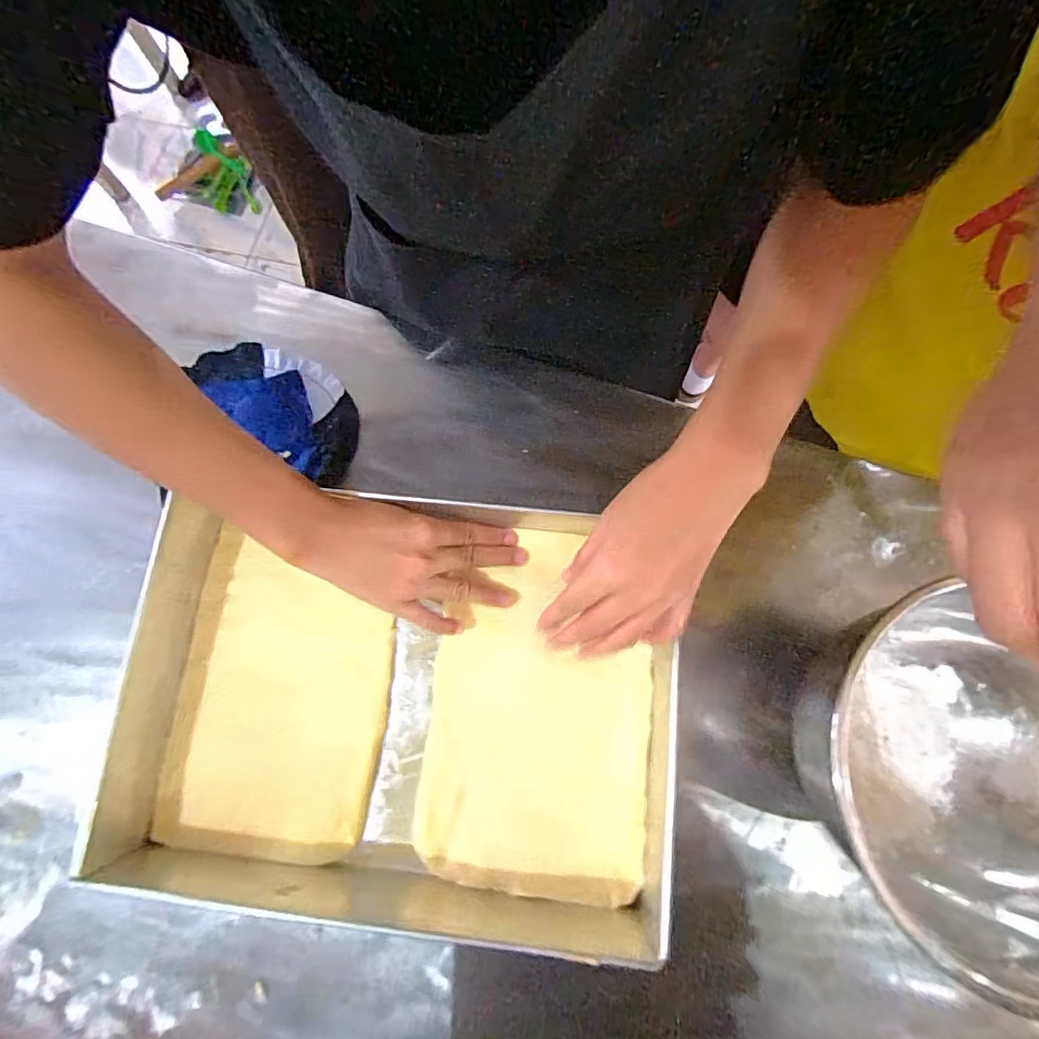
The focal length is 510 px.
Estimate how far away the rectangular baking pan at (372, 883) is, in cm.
36.1
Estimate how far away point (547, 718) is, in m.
0.366
